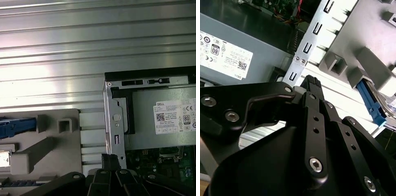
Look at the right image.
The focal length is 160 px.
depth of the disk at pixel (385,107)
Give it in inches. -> Approximately 10.4 in.
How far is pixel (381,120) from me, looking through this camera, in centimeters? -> The camera is 24.2 cm from pixel (381,120).
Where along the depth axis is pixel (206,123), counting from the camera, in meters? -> The camera is 0.068 m from pixel (206,123).
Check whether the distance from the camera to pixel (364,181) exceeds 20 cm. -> nope
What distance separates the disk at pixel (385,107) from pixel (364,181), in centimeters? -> roughly 23.3 cm
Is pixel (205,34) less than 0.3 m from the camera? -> yep
